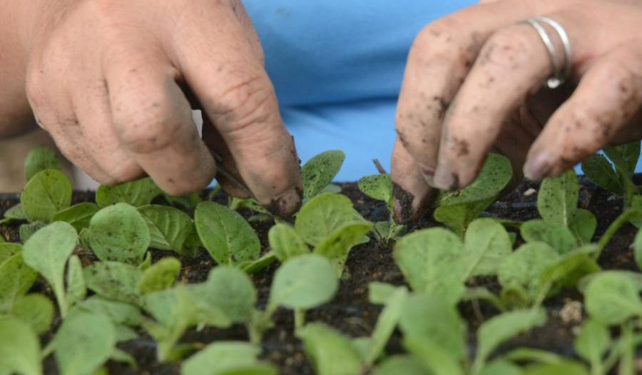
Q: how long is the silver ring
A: 2.0 centimetres
